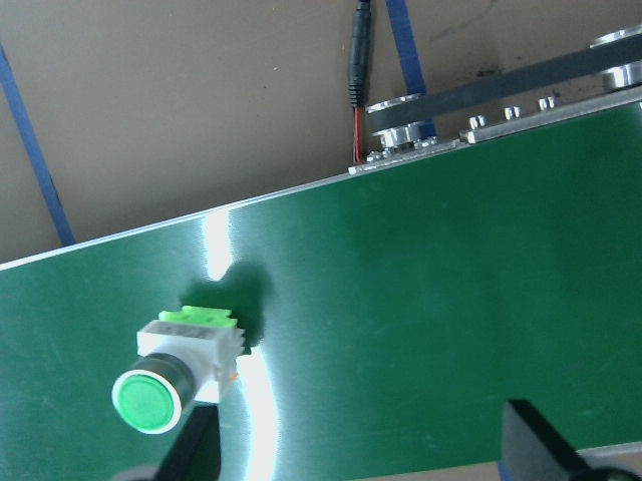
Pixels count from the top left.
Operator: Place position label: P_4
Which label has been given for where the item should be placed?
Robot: P_4
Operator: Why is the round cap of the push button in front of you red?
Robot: The round cap isn't red; it is green.
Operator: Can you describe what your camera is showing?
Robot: A green push button with a white body sits on a shiny dark green conveyor belt, with a black drive belt on pulleys beside it and blue tape lines on the brown surface behind.
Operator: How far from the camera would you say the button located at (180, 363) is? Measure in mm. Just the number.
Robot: 206
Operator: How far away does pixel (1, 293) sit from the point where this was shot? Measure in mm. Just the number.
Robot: 247
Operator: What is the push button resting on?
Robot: the green conveyor belt
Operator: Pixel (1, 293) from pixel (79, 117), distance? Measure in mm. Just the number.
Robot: 115
